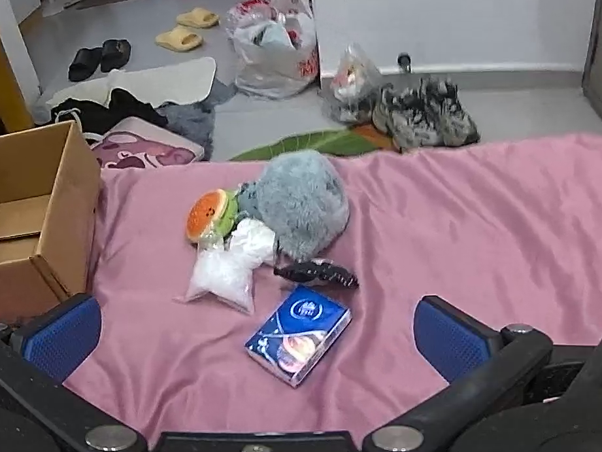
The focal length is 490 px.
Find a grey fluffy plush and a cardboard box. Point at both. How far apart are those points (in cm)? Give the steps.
Grey fluffy plush: pixel (298, 195), depth ≈ 41.7 cm
Cardboard box: pixel (7, 237), depth ≈ 50.6 cm
Offset across the image ≈ 32.5 cm
Depth offset = 50.6 − 41.7 = 8.9 cm
Distance = √(offset across the image² + depth offset²) = √(32.5² + 8.9²) = 33.7 cm
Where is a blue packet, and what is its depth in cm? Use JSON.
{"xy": [308, 322], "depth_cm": 36.6}
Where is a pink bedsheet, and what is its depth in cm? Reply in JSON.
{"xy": [570, 234], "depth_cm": 39.0}
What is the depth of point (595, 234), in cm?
38.3
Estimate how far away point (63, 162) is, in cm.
44.9
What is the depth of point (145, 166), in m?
1.218
